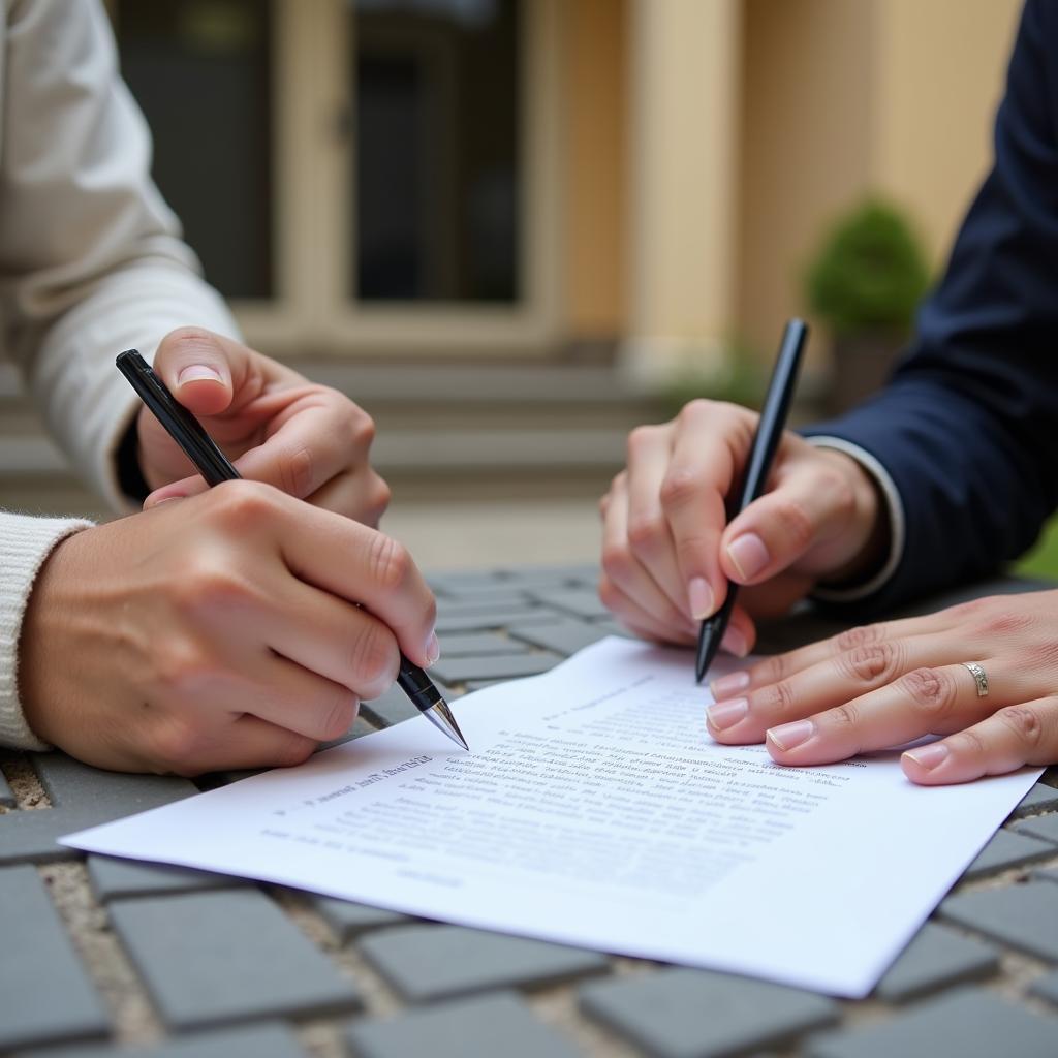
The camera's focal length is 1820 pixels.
**Question:** Is the point at column 247, row 724 nearer than 1000 millimetres to the camera or not? (Y/N)
**Answer:** Y

**Question:** distance from the white paper document @ column 604, row 832 to the stone paving tile @ column 226, row 960, in mm?
**Answer:** 112 millimetres

**Question:** So how far away from us is the white paper document in this picture, in mm?
**Answer:** 481 millimetres

**Question:** Find the depth of the point at column 686, row 491. Give it in mm.
**Answer:** 680 millimetres

**Question:** how far between the point at column 686, row 491 and the point at column 247, row 724
Give it in mm.
**Answer:** 215 millimetres

